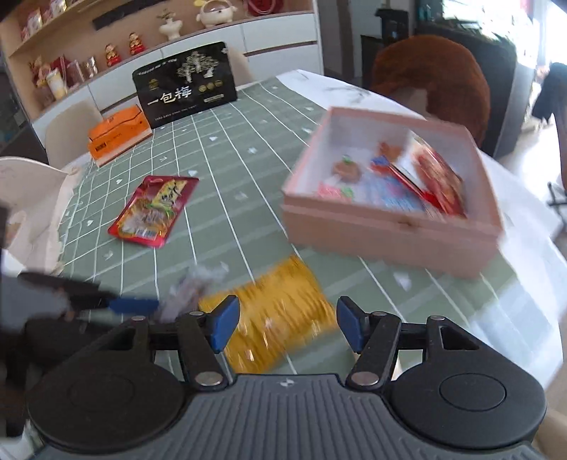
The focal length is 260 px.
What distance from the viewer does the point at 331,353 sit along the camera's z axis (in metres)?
0.20

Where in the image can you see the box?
(389,216)

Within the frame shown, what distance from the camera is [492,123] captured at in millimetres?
1341

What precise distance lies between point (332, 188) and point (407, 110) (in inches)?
11.26

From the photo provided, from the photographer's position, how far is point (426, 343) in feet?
0.23

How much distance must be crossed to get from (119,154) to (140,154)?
9.4 centimetres

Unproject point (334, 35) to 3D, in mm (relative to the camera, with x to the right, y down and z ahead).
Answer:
(581, -2475, 2461)

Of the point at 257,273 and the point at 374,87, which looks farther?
the point at 374,87

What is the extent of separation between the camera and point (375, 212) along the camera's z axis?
204mm

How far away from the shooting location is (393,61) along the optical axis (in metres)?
0.84

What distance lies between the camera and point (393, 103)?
1.502ft

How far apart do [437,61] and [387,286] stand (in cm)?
94.6

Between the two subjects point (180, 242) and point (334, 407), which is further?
point (180, 242)

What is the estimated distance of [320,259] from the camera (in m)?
0.26

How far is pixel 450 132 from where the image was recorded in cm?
28.5

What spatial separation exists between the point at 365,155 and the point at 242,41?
1206 mm

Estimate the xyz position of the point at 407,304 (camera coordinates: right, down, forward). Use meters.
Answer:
(0.107, 0.058, 0.214)

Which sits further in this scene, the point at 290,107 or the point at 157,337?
the point at 290,107
